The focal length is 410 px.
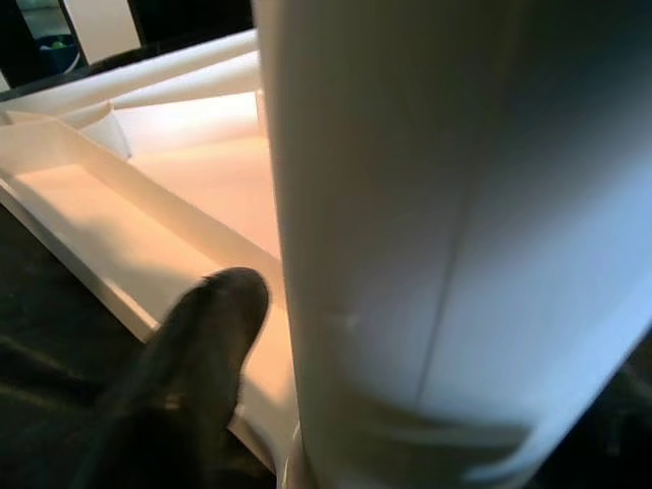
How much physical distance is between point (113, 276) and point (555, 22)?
18.9cm

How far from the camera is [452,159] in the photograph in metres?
0.049

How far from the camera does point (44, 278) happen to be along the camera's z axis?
0.191 metres

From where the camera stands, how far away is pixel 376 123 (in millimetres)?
50

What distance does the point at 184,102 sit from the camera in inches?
11.44

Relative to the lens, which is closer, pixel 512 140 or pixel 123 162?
pixel 512 140

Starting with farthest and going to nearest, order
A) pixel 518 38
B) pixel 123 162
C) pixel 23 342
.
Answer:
1. pixel 123 162
2. pixel 23 342
3. pixel 518 38

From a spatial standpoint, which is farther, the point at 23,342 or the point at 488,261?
the point at 23,342

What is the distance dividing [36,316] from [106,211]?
7.1 centimetres

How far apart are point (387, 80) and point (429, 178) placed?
1.3cm

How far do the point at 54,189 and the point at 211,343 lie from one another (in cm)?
23.6

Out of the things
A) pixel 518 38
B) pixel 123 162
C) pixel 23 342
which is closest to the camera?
pixel 518 38

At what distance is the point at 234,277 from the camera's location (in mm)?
87

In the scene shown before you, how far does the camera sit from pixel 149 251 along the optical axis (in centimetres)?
19.8

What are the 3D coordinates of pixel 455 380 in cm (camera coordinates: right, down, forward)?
(1.7, 1.9, 5.5)

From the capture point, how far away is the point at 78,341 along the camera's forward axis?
16.4cm

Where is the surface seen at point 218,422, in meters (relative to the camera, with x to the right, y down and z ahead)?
(-0.017, 0.029, 0.065)

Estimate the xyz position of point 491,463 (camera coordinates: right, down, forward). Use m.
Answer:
(0.024, 0.033, 0.060)

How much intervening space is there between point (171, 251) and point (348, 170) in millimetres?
164

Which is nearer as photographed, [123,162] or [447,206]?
[447,206]

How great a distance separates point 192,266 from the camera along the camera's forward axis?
192 mm

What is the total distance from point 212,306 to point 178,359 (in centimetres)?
1.4

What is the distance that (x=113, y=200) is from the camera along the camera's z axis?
23.7 cm
